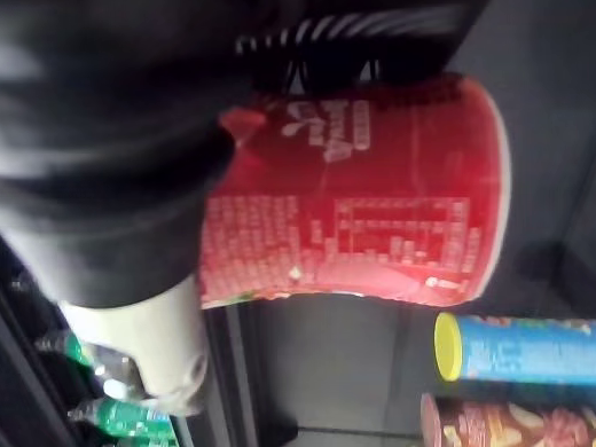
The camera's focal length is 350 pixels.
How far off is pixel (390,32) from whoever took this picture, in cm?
Roughly 8 cm.
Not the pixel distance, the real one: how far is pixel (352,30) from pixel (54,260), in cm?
They're about 7 cm apart.
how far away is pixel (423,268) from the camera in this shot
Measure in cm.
Somewhere near 9 cm.
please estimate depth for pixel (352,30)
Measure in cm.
Around 8 cm.
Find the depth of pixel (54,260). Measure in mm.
57 mm, roughly.
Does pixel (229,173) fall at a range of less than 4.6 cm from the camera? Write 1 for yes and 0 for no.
0
